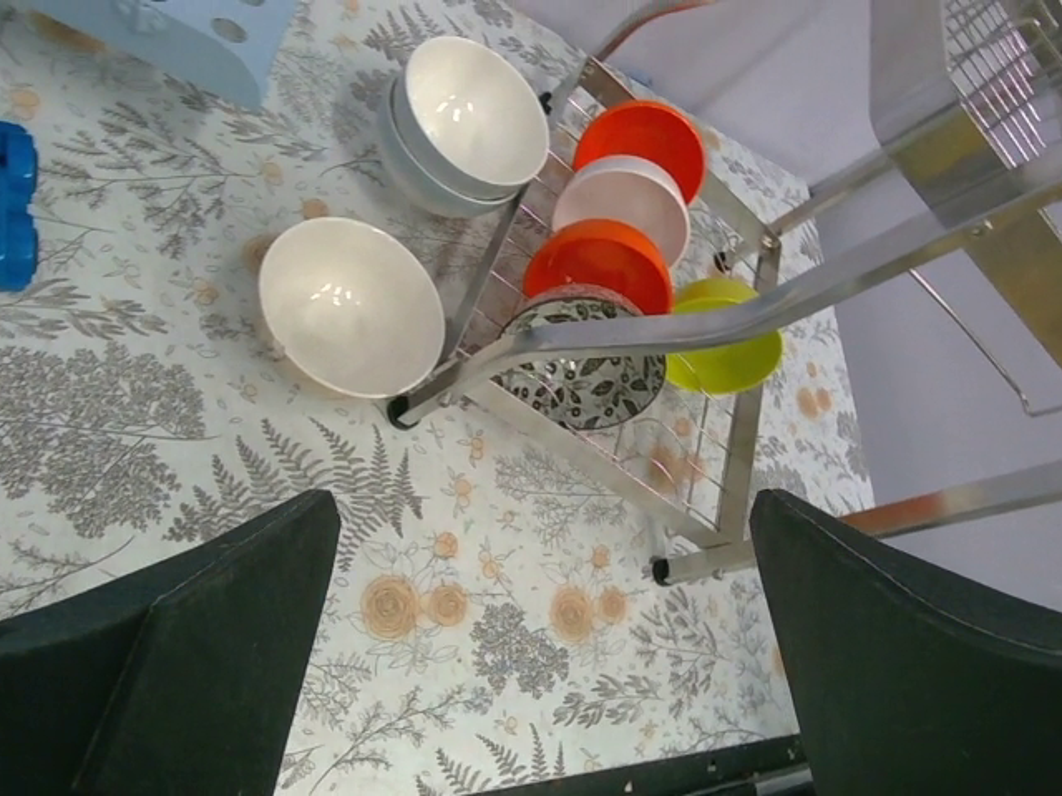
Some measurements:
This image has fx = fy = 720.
> Work out how far the speckled bowl at (593, 393) is from the camera's viewpoint. Report lengths in m.
about 0.531 m
> Looking at the picture, what's the actual width of the white bowl at (352, 310)? Report lengths in m.
about 0.117 m
> Report the depth value at the white bowl at (352, 310). Report lengths in m.
about 0.474 m
